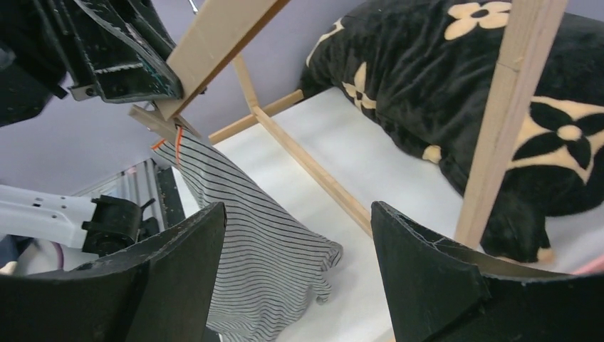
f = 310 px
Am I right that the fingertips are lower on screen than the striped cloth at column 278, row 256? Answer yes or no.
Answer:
No
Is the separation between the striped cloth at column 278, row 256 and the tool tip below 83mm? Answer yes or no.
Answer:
No
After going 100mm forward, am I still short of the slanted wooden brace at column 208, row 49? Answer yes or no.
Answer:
No
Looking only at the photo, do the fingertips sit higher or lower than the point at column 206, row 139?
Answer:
Lower
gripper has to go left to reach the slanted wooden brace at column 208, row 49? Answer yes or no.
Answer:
Yes
